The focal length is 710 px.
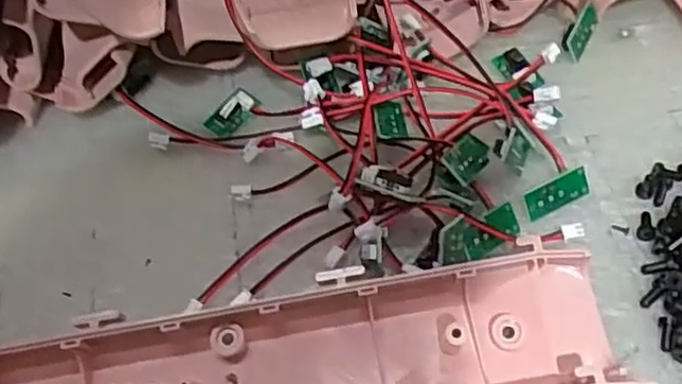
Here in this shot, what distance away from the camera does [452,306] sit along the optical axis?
0.280 m

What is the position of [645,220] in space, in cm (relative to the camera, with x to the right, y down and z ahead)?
(12.6, 1.2, 29.7)

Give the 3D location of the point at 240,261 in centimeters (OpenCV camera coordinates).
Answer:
(-4.3, 3.0, 30.5)

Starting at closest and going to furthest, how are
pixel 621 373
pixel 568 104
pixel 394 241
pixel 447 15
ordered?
pixel 621 373, pixel 394 241, pixel 568 104, pixel 447 15

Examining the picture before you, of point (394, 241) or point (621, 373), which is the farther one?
point (394, 241)

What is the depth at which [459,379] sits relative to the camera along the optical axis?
0.266m

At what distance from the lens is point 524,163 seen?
317 mm

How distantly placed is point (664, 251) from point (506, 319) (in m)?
0.072

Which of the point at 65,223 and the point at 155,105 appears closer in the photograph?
the point at 65,223

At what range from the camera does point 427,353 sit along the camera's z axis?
272mm

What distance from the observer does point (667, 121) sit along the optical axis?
324mm

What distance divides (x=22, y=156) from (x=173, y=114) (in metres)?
0.080

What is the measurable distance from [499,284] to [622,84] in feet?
0.433

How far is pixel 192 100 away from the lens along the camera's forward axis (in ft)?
1.188

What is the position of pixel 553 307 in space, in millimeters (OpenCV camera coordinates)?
(80, 43, 269)

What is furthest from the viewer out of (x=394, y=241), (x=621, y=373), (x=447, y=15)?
(x=447, y=15)

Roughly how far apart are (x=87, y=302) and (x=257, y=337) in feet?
0.262

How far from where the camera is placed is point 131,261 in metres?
0.317

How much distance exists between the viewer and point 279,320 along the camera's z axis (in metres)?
0.276

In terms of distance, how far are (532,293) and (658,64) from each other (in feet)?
0.487

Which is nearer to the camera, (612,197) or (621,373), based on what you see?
(621,373)

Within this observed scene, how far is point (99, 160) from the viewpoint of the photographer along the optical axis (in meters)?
0.344

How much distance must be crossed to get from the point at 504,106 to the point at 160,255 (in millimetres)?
165
